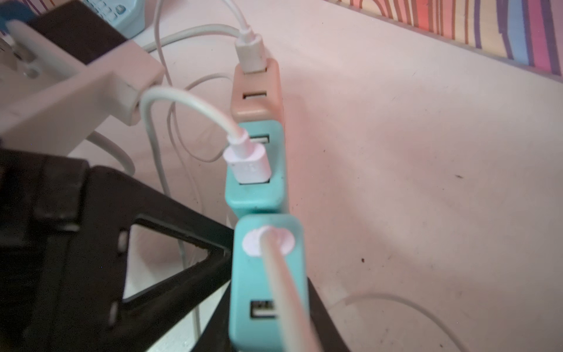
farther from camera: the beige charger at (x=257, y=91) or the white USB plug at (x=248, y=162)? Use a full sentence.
Comparing the beige charger at (x=257, y=91) with the white USB plug at (x=248, y=162), the object at greater depth is the beige charger.
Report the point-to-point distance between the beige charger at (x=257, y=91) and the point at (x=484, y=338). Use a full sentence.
Between the beige charger at (x=257, y=91) and the point at (x=484, y=338), the distance is 7.0 in.
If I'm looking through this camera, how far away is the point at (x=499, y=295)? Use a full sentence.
Looking through the camera, the point at (x=499, y=295) is about 4.4 in away.
